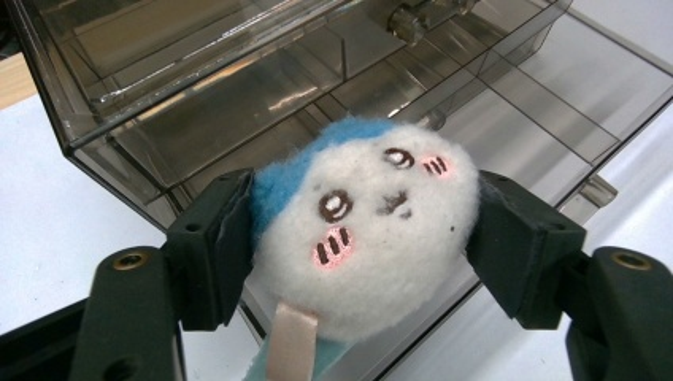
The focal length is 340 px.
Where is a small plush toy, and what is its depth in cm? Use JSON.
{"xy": [365, 203], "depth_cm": 8.3}
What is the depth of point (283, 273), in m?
0.080
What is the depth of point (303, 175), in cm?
8.9
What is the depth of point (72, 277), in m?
0.171
